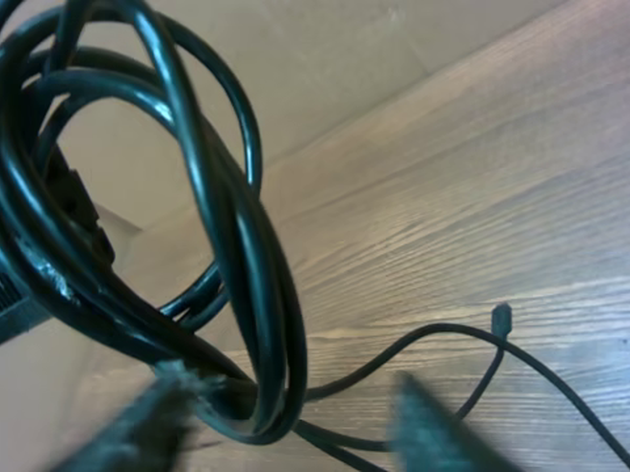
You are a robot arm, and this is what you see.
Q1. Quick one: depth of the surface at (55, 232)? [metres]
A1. Approximately 0.105 m

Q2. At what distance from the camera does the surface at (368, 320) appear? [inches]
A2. Approximately 20.1 in

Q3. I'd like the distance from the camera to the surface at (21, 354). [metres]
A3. Approximately 0.866 m

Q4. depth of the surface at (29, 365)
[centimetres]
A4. Approximately 87.4 cm

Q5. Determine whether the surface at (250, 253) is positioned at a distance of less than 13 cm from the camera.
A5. Yes

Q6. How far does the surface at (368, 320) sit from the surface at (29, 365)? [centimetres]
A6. Approximately 78.1 cm

